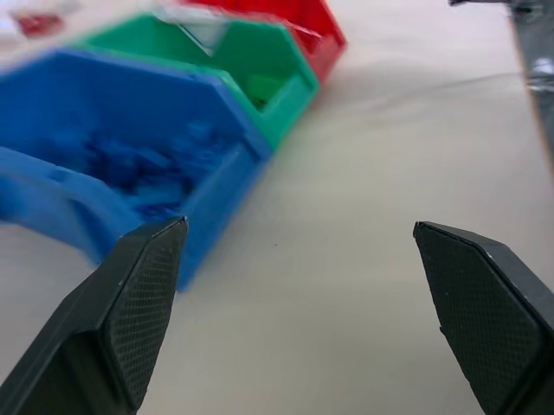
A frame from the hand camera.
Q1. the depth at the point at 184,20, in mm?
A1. Depth: 339 millimeters.

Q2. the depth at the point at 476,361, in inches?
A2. Roughly 2.8 inches from the viewpoint.

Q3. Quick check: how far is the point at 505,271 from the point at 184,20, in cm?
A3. approx 36.7 centimeters

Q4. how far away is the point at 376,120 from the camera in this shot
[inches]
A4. Depth: 13.8 inches.

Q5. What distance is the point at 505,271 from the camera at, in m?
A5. 0.066 meters, roughly.

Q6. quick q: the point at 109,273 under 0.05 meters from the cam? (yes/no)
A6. No

